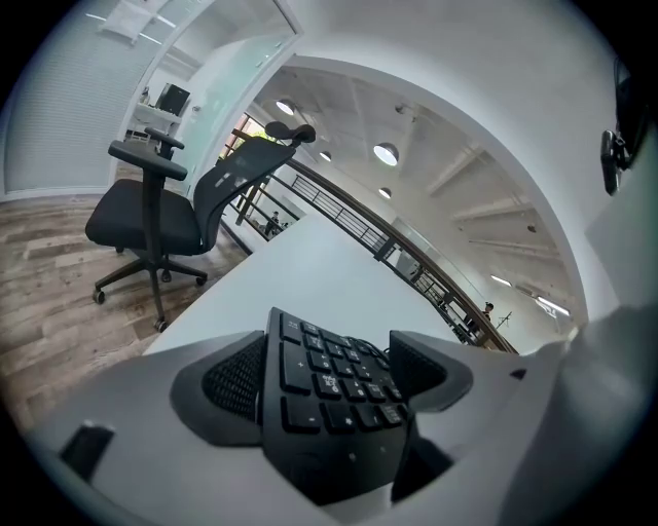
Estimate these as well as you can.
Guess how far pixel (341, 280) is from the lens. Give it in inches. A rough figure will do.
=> 12
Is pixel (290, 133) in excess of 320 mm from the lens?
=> yep
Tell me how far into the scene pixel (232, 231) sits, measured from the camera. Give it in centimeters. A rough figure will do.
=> 132
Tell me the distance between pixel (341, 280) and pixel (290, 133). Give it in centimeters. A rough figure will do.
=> 72
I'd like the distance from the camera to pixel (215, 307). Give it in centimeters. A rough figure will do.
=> 10
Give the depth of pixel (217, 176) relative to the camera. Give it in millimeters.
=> 638
